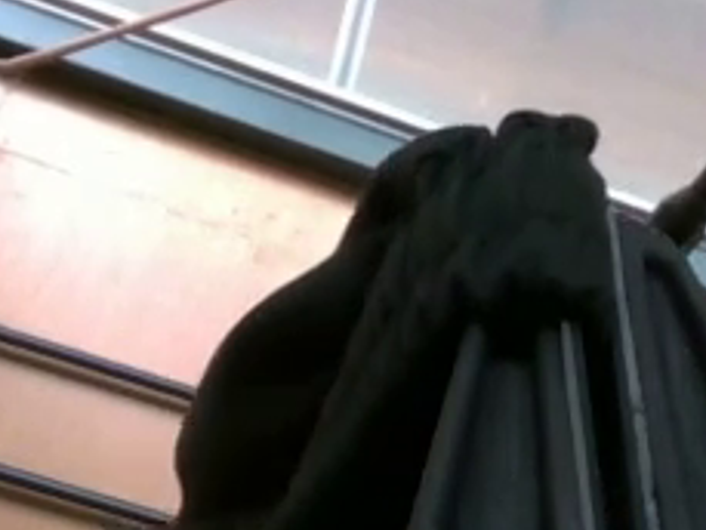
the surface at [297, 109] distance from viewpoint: 1.5 m
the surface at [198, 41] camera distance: 1.5 m
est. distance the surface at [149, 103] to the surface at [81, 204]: 0.2 m
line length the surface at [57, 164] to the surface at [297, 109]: 0.3 m
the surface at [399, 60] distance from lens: 1.4 m
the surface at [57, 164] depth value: 1.4 m
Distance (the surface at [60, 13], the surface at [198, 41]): 0.2 m
